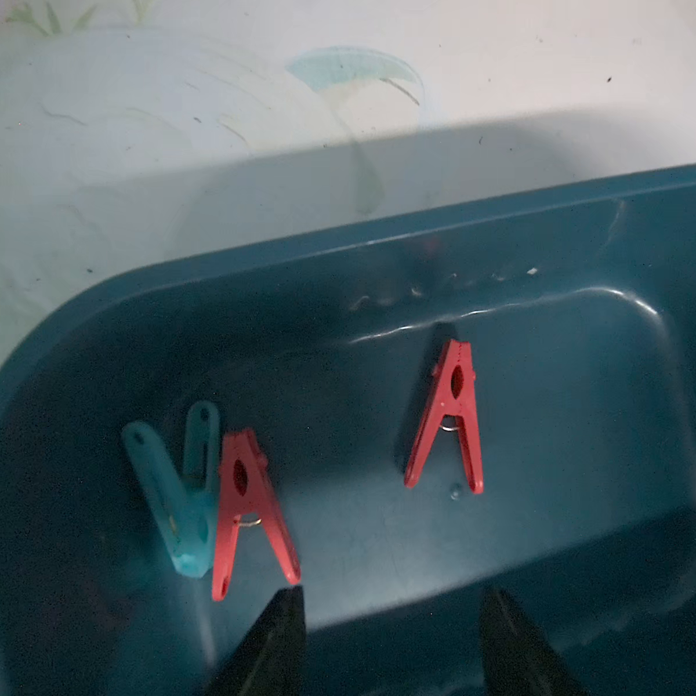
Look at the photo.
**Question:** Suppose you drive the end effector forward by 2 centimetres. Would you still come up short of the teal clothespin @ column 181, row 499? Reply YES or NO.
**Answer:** YES

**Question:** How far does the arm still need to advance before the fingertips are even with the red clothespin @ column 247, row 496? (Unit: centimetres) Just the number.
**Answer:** 4.1

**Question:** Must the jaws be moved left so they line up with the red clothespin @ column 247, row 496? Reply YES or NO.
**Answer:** YES

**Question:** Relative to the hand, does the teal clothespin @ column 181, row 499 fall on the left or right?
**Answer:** left

